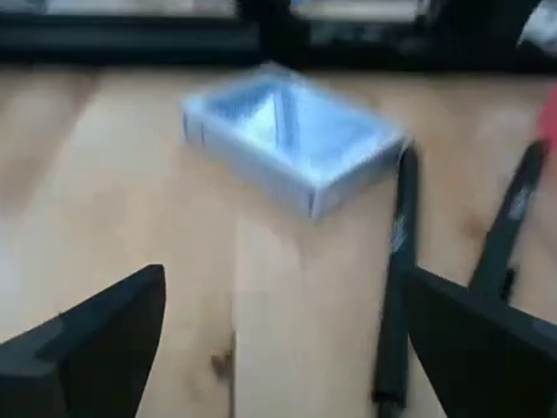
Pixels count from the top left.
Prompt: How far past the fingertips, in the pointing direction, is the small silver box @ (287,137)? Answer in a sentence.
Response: Moving straight along its axis, the tool tip reaches the level of the small silver box @ (287,137) after 9.1 centimeters.

